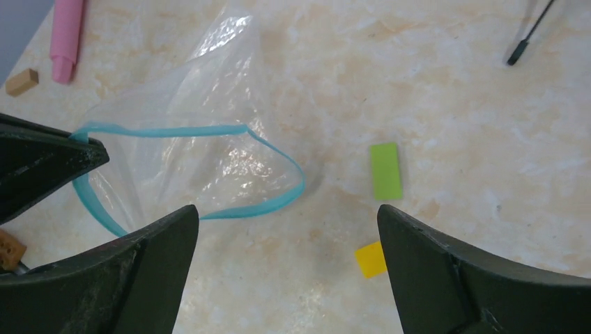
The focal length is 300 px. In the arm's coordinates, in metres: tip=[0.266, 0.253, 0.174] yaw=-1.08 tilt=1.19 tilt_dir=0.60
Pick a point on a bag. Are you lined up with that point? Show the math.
Bag: at (183, 129)
Going straight down, the gripper lands at: (333, 238)
Error right in the image: about -0.182 m
Error up in the image: about 0.138 m
Image right, in the arm's axes = (cos(yaw), sin(yaw)) = (cos(-1.08), sin(-1.08)) = (0.471, -0.882)
Image up, in the arm's axes = (-sin(yaw), cos(yaw)) = (0.882, 0.471)
Move = error right * image right + error up * image up = -0.182 * (0.471, -0.882) + 0.138 * (0.882, 0.471) = (0.036, 0.226) m
Goal = tip + move = (0.266, 0.253) + (0.036, 0.226) = (0.302, 0.479) m
Distance to move = sqrt(0.036^2 + 0.226^2) = 0.229 m
Lined up (within 0.02 m)? 0.229 >= 0.02, so no
